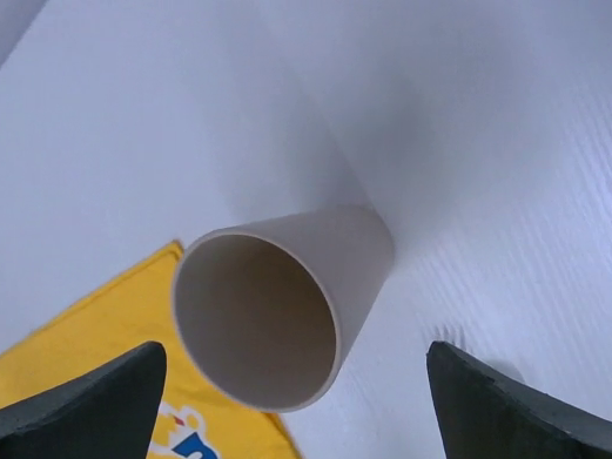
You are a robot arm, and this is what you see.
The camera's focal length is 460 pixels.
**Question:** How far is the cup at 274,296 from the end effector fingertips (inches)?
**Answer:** 4.8 in

